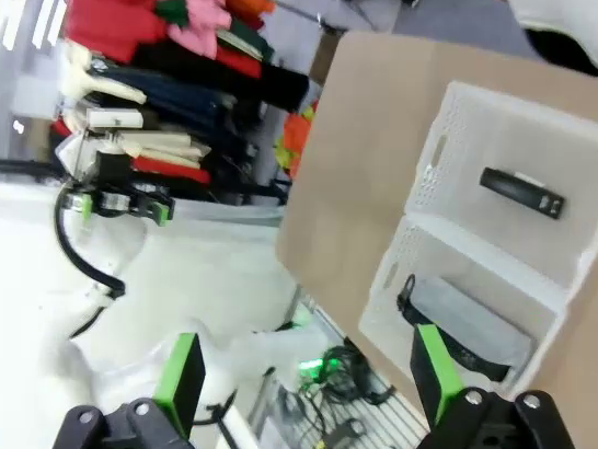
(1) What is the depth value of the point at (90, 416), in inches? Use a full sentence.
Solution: The point at (90, 416) is at a depth of 3.4 in.
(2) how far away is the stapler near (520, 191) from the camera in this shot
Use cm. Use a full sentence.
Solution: The z-distance from the camera to the stapler near (520, 191) is 45.8 cm.
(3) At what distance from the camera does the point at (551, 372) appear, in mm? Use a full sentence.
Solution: In this image, the depth of the point at (551, 372) is roughly 430 mm.
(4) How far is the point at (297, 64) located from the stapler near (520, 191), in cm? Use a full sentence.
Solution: The straight-line distance between the point at (297, 64) and the stapler near (520, 191) is 249.4 cm.
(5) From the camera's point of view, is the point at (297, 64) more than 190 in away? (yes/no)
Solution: No.
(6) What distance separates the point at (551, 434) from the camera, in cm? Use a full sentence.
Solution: Measured from the camera, the point at (551, 434) is 7.5 cm away.
